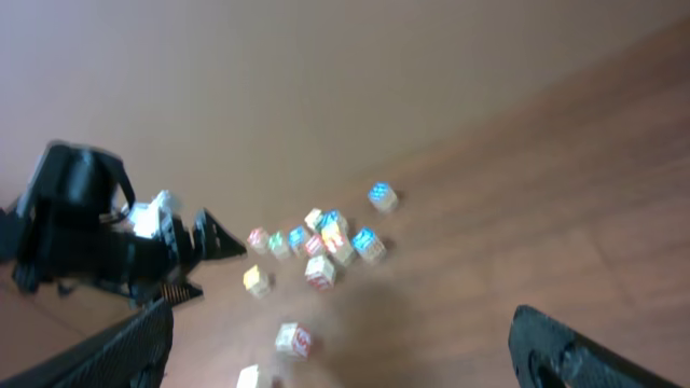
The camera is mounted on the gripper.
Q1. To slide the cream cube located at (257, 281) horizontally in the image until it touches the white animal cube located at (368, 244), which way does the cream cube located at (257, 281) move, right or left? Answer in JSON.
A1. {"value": "right"}

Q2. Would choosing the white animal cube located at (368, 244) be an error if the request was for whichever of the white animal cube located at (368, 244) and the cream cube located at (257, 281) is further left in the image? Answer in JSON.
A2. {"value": "yes"}

